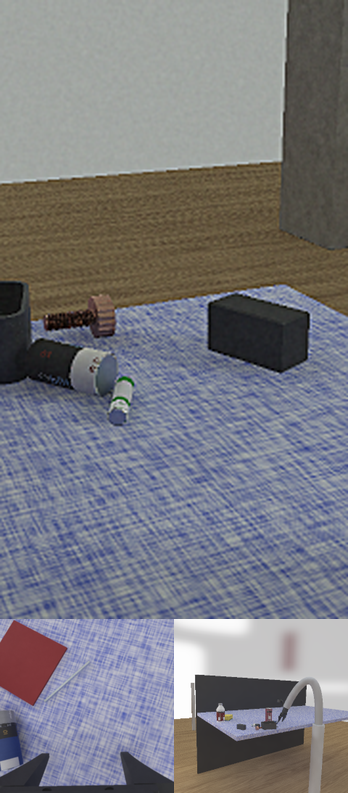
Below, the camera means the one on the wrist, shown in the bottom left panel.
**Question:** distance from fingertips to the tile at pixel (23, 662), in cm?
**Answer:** roughly 10.9 centimetres

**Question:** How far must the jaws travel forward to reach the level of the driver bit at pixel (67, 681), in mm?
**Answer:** About 27 millimetres, forward only.

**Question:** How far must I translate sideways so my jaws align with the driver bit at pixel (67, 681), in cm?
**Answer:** Estimate: 1.7 centimetres to the left.

